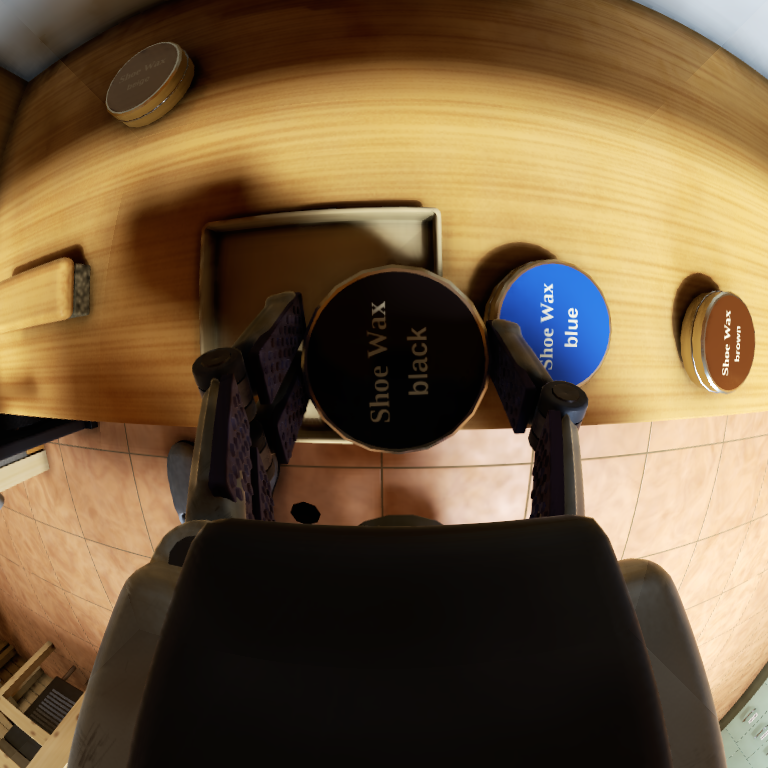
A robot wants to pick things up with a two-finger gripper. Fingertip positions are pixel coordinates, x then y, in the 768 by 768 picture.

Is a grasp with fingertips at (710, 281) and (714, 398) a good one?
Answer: Yes

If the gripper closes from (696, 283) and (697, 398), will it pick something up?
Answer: Yes

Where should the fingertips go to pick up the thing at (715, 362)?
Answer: [[708, 401], [712, 278]]

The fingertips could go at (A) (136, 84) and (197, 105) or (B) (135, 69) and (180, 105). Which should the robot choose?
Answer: B

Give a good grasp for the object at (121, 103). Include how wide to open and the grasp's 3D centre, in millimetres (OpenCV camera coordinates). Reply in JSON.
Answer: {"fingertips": [[114, 130], [197, 48]], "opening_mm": 90, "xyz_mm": [-176, -226, 170]}

